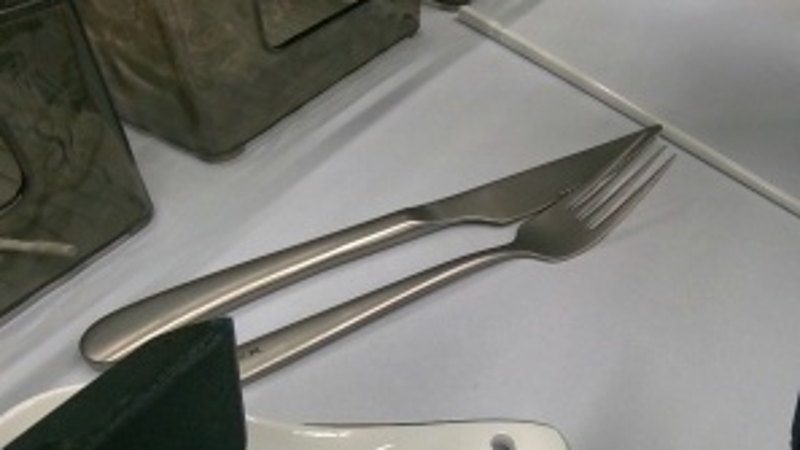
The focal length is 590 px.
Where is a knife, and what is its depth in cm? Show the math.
Pixel: (502, 200)
Opposite edges: (79, 347), (611, 160)
Apparent span = √((611 − 79)² + (347 − 160)²) = 564 px
Actual span ≈ 19.9 cm
Distance = focal length × actual span ÷ apparent span = 590 × 19.9 ÷ 564 = 20.8 cm
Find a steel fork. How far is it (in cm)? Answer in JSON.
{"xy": [567, 227], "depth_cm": 21.5}
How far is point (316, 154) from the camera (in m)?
0.24
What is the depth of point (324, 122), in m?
0.25
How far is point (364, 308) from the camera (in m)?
0.18
